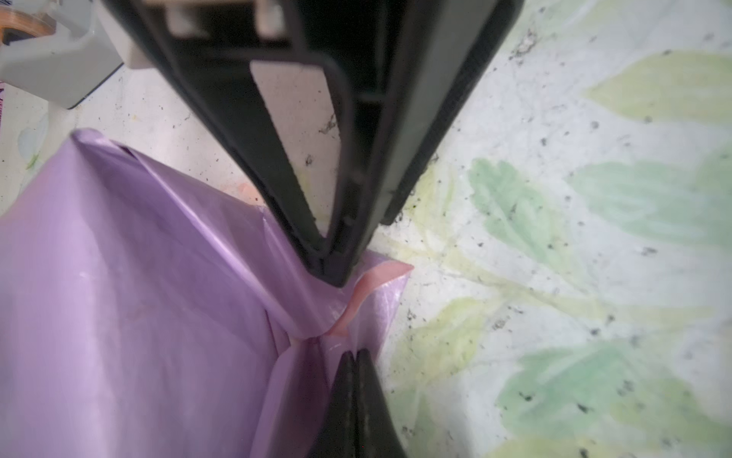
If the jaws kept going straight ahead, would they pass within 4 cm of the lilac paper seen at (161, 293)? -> No
